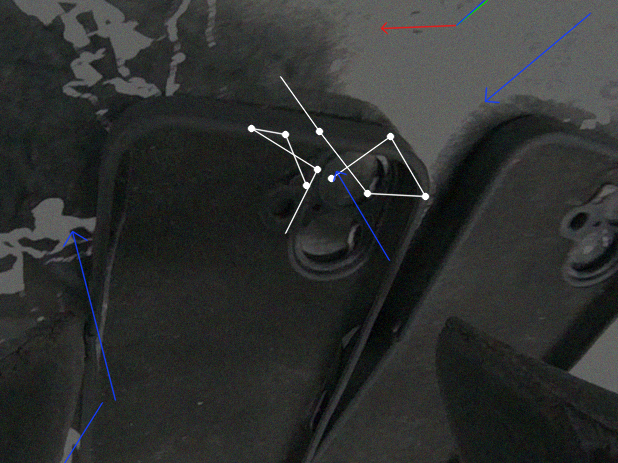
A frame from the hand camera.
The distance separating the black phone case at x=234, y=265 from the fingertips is 0.7 inches.
